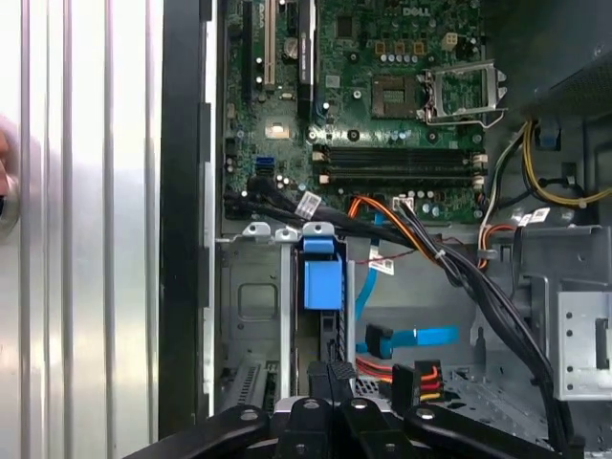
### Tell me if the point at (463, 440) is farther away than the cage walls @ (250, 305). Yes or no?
No.

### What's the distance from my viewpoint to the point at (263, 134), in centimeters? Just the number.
35.5

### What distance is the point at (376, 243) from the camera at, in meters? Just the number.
0.315

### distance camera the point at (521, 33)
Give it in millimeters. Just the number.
315

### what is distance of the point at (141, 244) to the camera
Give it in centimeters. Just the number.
36.7

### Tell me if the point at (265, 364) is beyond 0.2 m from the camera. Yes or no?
Yes.

